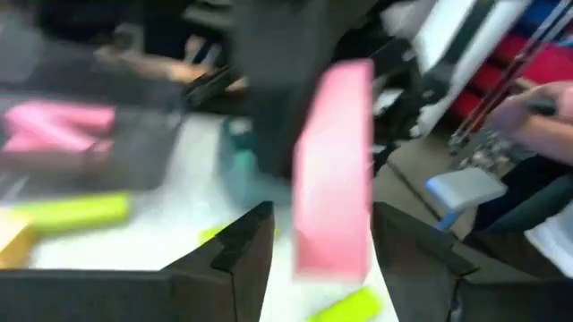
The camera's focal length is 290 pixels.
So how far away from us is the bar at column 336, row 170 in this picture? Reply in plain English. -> I'd say 0.103 m.
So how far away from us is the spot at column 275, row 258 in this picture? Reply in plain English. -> I'd say 0.289 m.
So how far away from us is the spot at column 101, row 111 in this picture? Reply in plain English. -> I'd say 0.331 m.
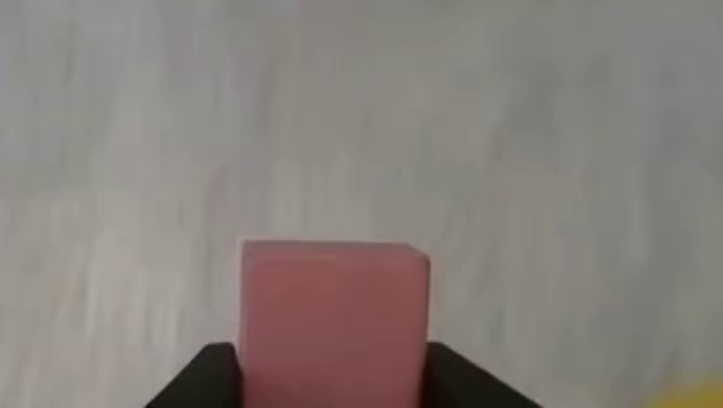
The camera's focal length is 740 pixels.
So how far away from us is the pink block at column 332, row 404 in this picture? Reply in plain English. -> I'd say 0.090 m.
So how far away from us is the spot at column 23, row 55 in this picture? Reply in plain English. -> I'd say 0.182 m.
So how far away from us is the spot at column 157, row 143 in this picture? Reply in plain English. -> I'd say 0.188 m.
